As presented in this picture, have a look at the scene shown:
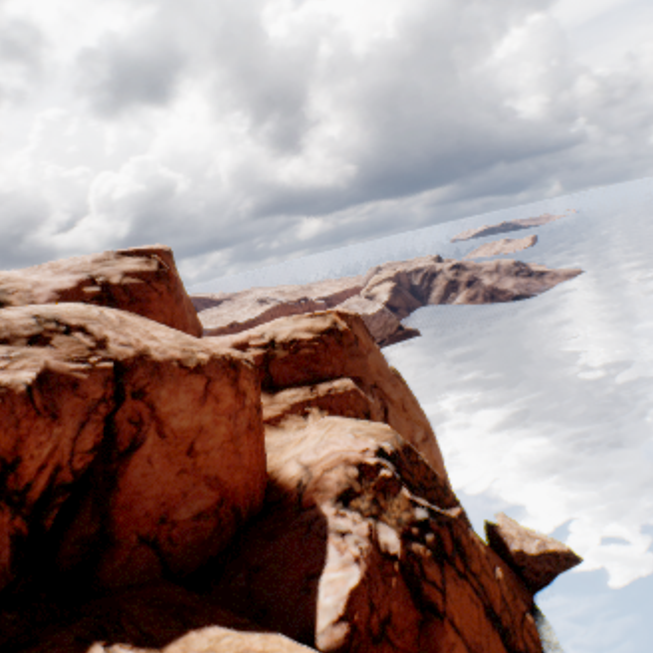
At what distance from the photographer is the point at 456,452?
236 feet

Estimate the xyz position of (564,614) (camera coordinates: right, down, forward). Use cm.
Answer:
(1447, 1720, 4473)

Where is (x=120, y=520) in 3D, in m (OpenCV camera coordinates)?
(-8.59, 7.71, 27.49)

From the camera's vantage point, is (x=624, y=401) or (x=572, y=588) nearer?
(x=572, y=588)

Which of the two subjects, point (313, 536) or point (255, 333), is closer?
point (313, 536)

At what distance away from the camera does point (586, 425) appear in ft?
235

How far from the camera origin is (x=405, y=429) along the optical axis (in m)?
54.8

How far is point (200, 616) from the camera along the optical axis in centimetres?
2315

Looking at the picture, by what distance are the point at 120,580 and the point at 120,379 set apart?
7.93 meters

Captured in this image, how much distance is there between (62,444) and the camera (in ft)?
80.6

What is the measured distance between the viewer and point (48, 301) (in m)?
32.6

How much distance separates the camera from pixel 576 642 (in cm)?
4226

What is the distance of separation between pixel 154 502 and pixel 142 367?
222 inches

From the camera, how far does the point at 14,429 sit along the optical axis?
23.2 metres

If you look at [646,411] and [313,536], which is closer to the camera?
[313,536]

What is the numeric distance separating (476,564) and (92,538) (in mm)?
17720

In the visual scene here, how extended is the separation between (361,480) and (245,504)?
18.1 feet

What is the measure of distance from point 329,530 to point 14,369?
47.9 ft

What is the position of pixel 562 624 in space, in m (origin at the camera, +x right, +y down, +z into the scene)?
(14.06, 17.46, 43.95)

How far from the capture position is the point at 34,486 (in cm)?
2382

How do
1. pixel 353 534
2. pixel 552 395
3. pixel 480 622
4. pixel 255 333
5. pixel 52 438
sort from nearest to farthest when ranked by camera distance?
1. pixel 52 438
2. pixel 353 534
3. pixel 480 622
4. pixel 255 333
5. pixel 552 395

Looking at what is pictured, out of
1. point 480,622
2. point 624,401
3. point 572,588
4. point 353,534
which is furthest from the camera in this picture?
point 624,401

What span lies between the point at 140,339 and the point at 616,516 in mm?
40936
